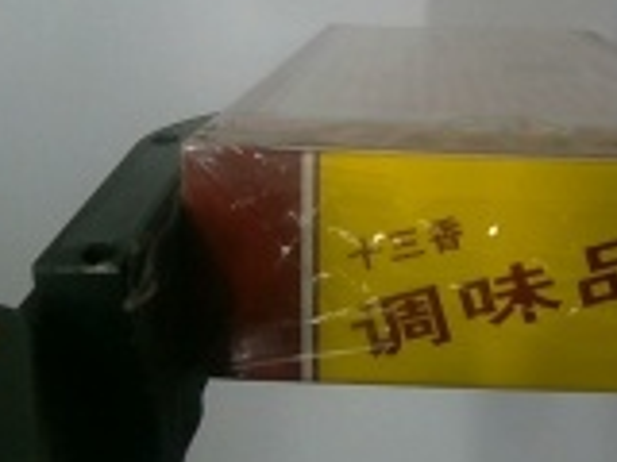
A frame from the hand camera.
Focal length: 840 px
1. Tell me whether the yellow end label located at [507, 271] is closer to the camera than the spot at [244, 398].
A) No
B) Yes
B)
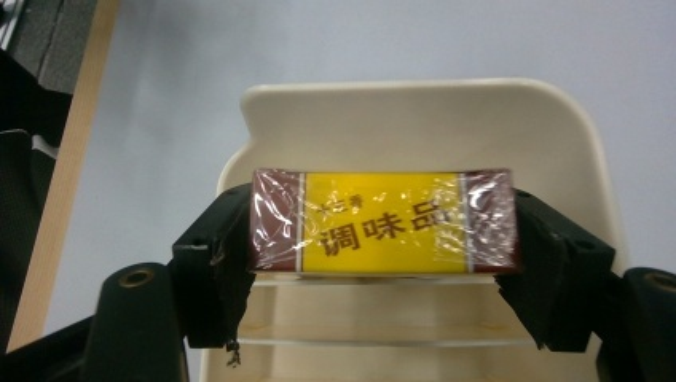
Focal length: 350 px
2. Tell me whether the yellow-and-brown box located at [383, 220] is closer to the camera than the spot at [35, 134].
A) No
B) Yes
B)
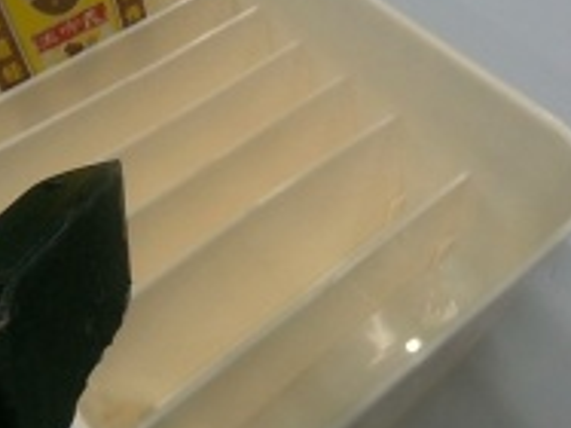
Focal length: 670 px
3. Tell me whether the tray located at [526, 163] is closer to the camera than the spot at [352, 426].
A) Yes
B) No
B)
